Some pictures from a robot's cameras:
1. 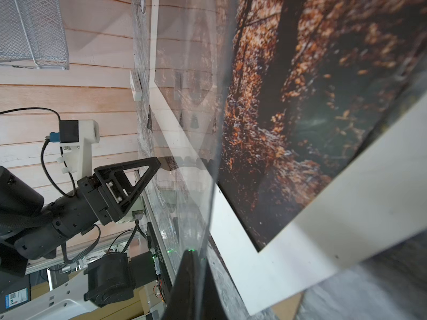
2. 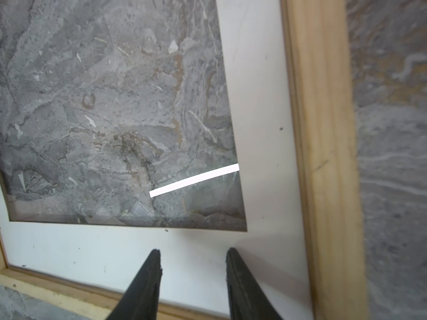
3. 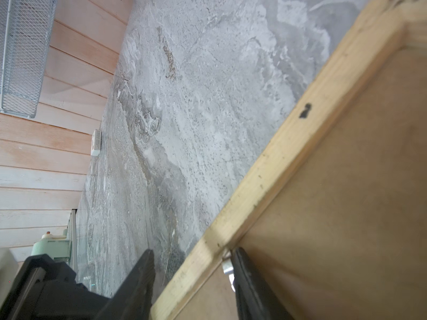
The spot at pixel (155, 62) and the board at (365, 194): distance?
26.3cm
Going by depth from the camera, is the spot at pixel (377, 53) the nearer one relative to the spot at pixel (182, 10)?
Yes
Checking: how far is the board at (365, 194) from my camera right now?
7.2cm
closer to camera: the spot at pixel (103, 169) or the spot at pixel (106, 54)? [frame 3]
The spot at pixel (103, 169)
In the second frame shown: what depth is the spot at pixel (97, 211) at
13.6cm
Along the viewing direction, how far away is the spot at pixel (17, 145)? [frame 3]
42.2cm
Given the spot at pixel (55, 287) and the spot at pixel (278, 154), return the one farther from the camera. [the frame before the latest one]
The spot at pixel (55, 287)
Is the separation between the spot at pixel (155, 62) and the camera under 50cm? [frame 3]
Yes
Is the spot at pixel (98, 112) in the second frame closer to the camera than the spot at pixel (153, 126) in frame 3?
Yes
